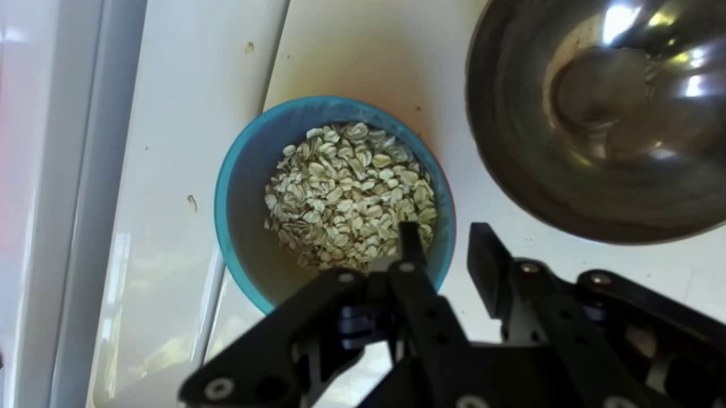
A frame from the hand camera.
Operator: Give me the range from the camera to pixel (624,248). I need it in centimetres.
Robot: 21.7 cm
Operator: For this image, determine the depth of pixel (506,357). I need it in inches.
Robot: 3.6 in
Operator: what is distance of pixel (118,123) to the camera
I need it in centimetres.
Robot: 34.1 cm
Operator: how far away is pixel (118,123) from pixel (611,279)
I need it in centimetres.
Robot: 36.3 cm
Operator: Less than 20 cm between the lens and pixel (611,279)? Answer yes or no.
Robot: Yes
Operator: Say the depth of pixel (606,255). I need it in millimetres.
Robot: 220 mm
